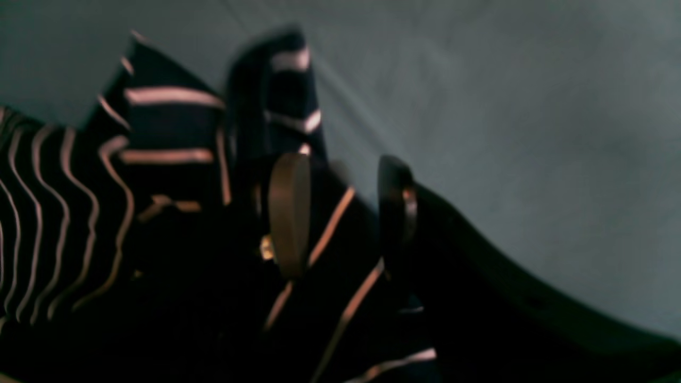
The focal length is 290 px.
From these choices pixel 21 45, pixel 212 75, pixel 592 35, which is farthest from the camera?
pixel 21 45

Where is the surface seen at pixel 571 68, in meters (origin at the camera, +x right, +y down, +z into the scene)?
(0.091, -0.049, 0.114)

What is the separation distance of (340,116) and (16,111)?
0.784 feet

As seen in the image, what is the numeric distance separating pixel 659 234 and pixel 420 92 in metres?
0.107

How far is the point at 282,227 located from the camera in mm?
85

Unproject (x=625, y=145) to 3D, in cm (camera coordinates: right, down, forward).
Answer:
(10.9, -1.8, 11.0)

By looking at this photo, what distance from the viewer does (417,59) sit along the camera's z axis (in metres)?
0.129

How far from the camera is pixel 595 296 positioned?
115 mm

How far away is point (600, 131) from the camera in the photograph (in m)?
0.112

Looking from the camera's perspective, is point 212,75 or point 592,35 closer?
point 592,35

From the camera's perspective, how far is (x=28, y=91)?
0.656 ft

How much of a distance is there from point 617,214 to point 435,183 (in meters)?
0.069

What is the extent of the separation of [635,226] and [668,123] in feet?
0.131

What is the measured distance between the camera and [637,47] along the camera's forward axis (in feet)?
0.353

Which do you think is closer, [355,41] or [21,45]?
[355,41]

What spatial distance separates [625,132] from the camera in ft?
0.361

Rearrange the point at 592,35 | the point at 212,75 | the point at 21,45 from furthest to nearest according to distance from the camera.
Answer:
1. the point at 21,45
2. the point at 212,75
3. the point at 592,35

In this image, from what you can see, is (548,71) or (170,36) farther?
(170,36)

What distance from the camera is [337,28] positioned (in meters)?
0.138

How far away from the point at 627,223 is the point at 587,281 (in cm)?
2.7

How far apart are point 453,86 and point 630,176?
0.247ft

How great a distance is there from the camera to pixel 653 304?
0.110 metres

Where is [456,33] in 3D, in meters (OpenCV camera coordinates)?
(0.049, -0.068, 0.124)
